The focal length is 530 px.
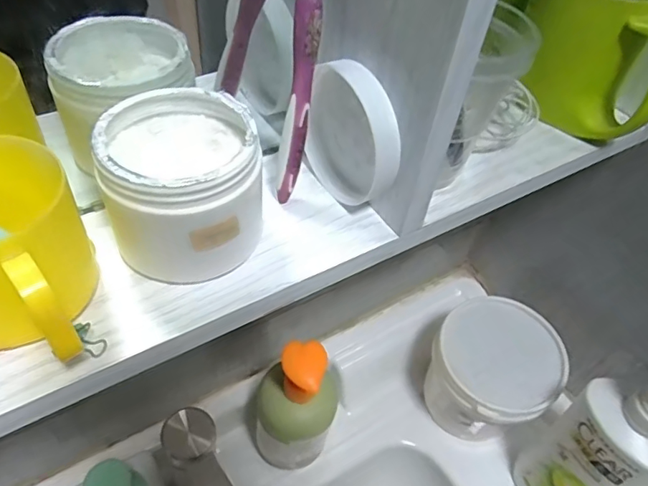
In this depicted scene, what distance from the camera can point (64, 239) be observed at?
230 mm

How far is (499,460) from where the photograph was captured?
1.934ft

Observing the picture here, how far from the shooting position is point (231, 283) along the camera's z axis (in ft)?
0.903

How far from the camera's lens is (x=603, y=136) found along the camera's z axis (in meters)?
0.372

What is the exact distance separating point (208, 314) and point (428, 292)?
0.439 m

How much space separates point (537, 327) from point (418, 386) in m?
0.155

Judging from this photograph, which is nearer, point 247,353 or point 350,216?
point 350,216

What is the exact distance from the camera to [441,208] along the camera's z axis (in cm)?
32.1

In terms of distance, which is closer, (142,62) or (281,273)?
(281,273)

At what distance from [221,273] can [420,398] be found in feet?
1.360

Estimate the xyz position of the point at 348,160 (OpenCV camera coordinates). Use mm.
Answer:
(14, -50, 319)

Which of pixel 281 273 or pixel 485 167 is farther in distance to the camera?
pixel 485 167

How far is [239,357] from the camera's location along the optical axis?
1.762ft

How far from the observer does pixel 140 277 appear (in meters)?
0.270

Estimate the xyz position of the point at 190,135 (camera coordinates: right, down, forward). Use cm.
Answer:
(-7.0, -5.6, 27.4)

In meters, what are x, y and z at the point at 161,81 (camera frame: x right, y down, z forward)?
(-0.084, -0.084, 0.272)

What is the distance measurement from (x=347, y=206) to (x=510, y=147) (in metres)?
0.133

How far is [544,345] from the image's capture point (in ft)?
1.776

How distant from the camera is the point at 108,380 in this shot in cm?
24.4

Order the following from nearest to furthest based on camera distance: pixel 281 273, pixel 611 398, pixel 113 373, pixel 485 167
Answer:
pixel 113 373
pixel 281 273
pixel 485 167
pixel 611 398

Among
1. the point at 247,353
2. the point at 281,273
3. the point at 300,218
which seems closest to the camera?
the point at 281,273

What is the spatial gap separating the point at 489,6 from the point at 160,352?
8.24 inches

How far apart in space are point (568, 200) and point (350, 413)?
1.070ft
